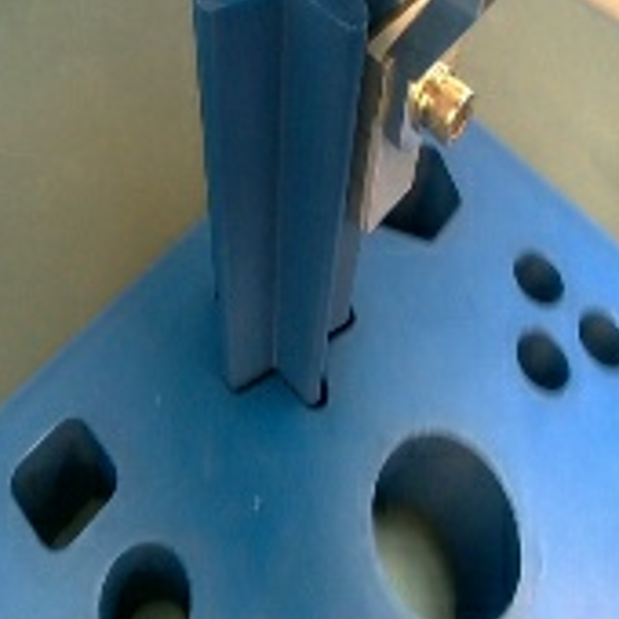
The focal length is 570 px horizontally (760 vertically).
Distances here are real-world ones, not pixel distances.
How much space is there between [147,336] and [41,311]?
0.260ft

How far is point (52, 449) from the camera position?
0.160 metres

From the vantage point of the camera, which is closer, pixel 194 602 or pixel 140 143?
pixel 194 602

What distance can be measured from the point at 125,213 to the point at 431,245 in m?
0.136

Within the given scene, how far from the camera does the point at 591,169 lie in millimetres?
316

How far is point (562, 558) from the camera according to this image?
0.166 meters

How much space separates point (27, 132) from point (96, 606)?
0.188m

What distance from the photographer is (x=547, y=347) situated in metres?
0.200

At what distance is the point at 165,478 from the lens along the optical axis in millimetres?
156

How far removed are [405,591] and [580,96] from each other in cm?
25.6

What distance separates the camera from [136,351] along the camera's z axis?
171 mm

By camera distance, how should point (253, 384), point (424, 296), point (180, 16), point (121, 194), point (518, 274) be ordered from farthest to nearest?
point (180, 16)
point (121, 194)
point (518, 274)
point (424, 296)
point (253, 384)

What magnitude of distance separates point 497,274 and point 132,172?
165 mm

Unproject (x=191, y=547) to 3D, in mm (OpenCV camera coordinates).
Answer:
(-31, 46, 150)

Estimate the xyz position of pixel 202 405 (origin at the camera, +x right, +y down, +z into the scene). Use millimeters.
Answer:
(-31, 21, 167)

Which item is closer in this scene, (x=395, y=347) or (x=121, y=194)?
(x=395, y=347)

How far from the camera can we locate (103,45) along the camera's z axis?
0.296 meters

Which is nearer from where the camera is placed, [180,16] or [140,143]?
[140,143]

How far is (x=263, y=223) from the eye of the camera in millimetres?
132

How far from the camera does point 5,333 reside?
0.219 meters

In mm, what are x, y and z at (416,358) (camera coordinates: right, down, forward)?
(34, 12, 185)

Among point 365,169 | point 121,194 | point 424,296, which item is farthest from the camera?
point 121,194

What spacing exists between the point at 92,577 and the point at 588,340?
0.175 meters
